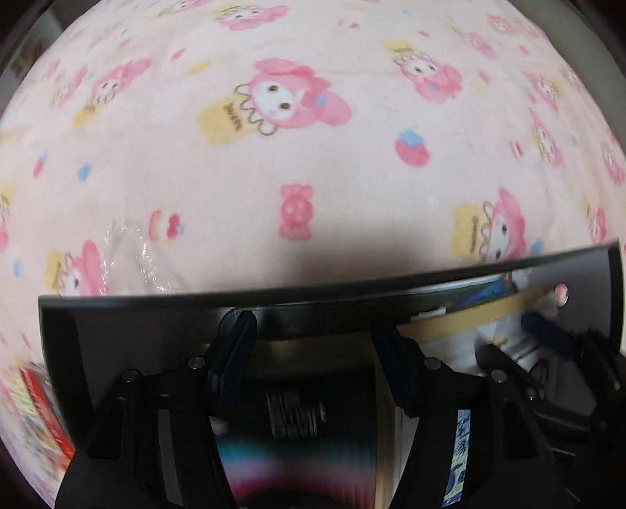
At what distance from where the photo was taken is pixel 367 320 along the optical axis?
12.6 centimetres

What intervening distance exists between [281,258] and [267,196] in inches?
1.41

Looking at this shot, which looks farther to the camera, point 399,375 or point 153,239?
point 153,239

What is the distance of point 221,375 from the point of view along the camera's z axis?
2.83 inches

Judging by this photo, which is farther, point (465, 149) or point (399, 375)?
point (465, 149)

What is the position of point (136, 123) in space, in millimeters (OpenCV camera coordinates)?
(-137, -101, 128)

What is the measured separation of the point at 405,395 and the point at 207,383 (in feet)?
0.231

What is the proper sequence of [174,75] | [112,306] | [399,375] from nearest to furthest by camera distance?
[399,375]
[112,306]
[174,75]

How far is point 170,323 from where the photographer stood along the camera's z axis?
0.116m

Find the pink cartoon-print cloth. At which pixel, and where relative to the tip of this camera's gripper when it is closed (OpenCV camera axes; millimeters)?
(313,157), offset (1, -93, 6)

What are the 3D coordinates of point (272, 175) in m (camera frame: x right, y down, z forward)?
(-0.023, -0.045, 0.132)

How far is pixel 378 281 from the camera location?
5.22 inches

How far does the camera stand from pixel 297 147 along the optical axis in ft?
0.446

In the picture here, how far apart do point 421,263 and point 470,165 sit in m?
0.097

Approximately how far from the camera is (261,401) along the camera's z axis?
103 mm

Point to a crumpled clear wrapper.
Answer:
[133,251]

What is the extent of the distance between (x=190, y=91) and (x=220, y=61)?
0.041 meters

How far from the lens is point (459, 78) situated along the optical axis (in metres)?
0.165

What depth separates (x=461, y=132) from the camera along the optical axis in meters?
0.155
